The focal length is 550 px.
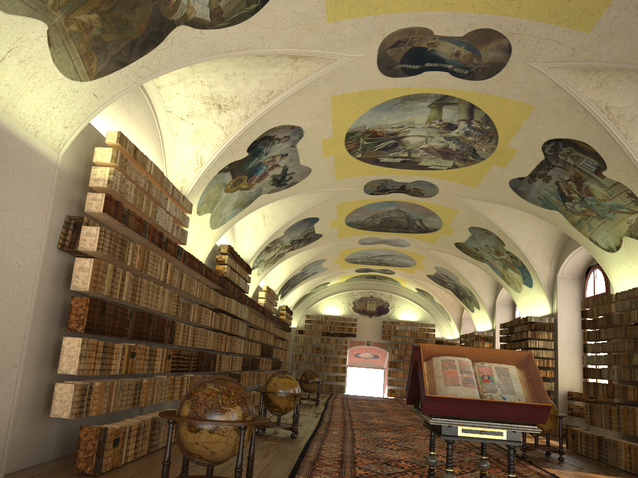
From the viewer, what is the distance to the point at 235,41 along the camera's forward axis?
28.9 ft

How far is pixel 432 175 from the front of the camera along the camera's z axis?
16.6 meters

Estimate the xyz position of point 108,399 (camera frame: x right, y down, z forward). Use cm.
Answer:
(-318, 225, 834)

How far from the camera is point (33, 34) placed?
6179 millimetres

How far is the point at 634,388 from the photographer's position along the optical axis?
11.7 meters

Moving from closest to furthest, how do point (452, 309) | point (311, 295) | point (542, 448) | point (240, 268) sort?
point (542, 448)
point (240, 268)
point (452, 309)
point (311, 295)

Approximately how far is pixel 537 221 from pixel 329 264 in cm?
1362

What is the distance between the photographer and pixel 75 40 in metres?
6.74

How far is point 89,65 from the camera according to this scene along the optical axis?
720 cm

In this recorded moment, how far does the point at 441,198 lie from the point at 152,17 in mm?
12761

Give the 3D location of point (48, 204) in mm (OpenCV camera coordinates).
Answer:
(-3600, -608, 7363)

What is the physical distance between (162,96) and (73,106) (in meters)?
3.61

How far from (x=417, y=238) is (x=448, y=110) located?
11.9m

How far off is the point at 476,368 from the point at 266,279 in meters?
21.9

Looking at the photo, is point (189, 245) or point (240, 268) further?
point (240, 268)

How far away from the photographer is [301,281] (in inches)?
1204

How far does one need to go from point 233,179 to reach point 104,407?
670 cm

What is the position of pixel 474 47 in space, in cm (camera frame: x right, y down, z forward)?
(282, -367, 1001)

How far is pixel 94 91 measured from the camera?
7582 mm

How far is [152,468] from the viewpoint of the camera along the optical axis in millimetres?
7990

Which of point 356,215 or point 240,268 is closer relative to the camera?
point 240,268

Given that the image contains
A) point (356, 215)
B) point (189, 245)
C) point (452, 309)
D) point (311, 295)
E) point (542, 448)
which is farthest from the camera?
point (311, 295)
